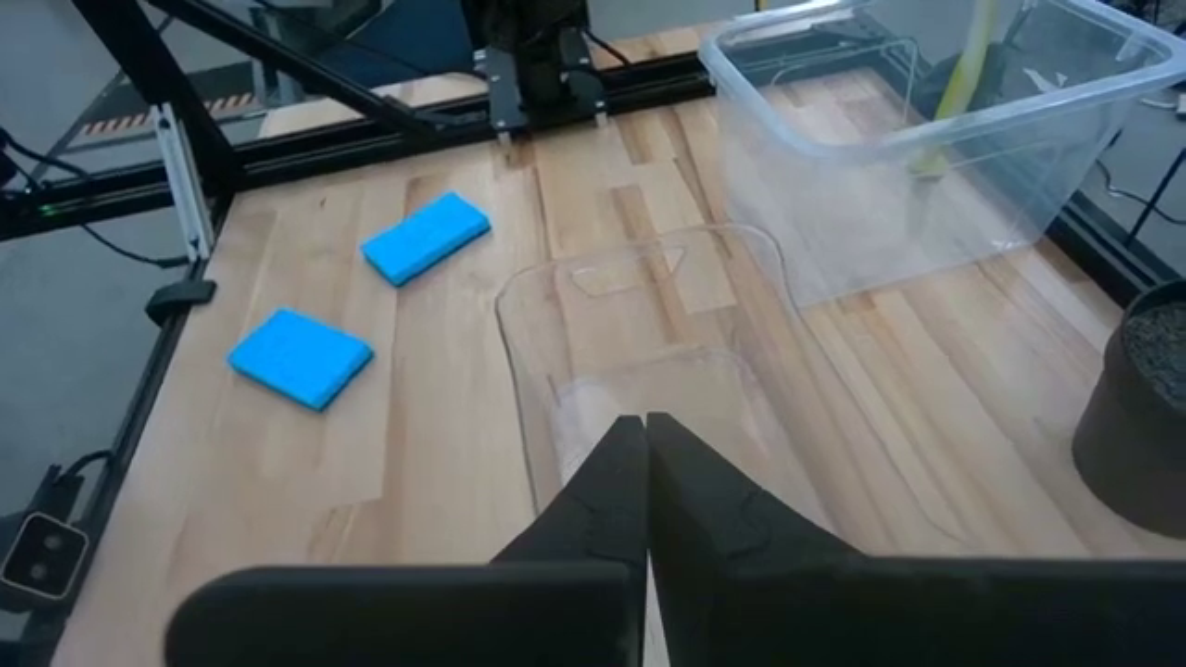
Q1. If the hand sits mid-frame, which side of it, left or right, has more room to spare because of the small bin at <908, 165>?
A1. left

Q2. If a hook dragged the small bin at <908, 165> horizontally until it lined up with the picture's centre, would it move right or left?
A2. left

